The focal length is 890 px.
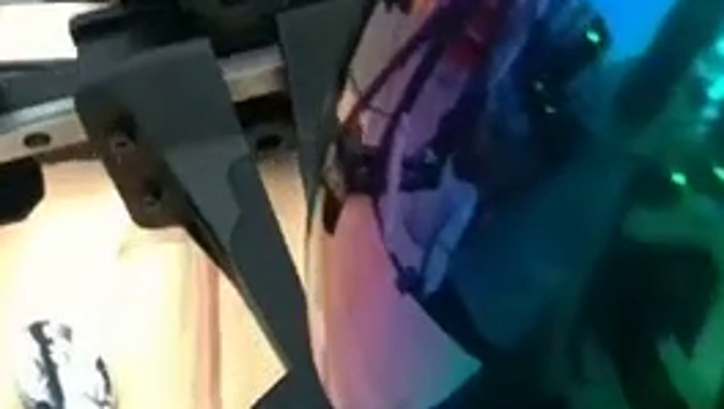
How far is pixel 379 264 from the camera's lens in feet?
0.230

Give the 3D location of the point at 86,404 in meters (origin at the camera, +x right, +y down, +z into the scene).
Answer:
(-0.101, 0.073, 0.321)

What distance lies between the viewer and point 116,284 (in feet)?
1.206

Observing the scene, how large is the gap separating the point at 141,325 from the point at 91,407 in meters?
0.042

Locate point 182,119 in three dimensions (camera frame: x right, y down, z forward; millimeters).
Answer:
(-34, -16, 164)

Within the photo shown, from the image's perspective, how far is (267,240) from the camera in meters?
0.152

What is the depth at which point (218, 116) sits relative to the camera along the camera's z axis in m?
0.164

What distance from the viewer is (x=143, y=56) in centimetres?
16.8

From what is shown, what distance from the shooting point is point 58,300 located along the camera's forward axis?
360mm

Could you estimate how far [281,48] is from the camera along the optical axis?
17.0 cm

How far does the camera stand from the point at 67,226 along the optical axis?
393 millimetres

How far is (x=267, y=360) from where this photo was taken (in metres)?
0.341

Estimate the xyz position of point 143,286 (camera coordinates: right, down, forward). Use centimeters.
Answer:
(-9.1, 3.4, 36.6)
